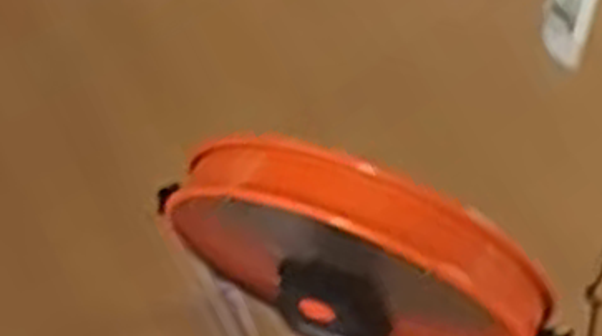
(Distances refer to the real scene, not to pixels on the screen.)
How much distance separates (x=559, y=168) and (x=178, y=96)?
2.896 ft

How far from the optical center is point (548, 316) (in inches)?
62.25

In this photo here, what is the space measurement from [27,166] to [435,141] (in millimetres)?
878

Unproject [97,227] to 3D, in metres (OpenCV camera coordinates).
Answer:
(-0.372, 0.109, 2.140)

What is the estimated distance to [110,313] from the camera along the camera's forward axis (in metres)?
2.109

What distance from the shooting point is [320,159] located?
4.850ft

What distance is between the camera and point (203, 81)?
87.23 inches

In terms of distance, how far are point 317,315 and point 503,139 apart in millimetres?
1133

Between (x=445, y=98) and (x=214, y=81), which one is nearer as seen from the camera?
(x=214, y=81)

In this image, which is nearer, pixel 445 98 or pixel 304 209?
pixel 304 209

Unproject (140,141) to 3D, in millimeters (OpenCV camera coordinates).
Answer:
(-297, -49, 2175)

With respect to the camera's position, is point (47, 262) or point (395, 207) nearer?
point (395, 207)

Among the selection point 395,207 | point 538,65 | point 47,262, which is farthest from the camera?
point 538,65

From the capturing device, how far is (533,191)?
2584 mm

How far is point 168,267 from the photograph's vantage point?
82.57 inches

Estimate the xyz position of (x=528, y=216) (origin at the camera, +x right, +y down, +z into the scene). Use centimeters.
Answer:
(49.9, 10.6, 260.9)

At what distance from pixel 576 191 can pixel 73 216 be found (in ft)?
3.641

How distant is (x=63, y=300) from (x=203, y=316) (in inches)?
11.63

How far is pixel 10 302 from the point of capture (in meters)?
2.149

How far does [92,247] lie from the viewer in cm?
213.7

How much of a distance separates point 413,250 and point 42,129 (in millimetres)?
896

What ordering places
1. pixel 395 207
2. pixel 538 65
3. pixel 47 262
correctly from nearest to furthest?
1. pixel 395 207
2. pixel 47 262
3. pixel 538 65

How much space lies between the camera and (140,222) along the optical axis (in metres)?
2.123
